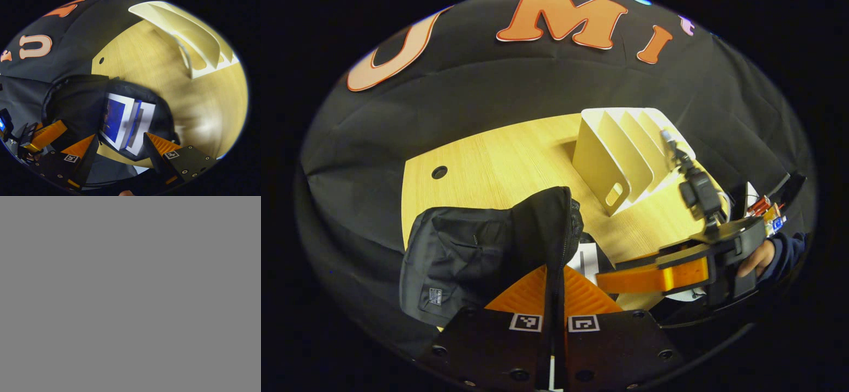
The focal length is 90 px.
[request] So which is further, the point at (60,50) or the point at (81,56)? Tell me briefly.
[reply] Looks like the point at (81,56).
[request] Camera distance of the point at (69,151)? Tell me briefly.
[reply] The point at (69,151) sits about 6.7 cm away.
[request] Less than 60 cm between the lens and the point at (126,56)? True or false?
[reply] true
